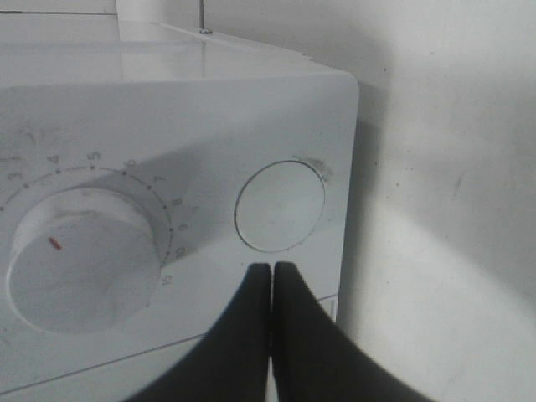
**Question:** Tell me if the round button at pixel (x=278, y=207) would slide into a 70 mm opening without touching the sides. Reply YES or NO.
**Answer:** YES.

**Question:** Camera distance of the round button at pixel (x=278, y=207) (mm)?
**Answer:** Roughly 148 mm.

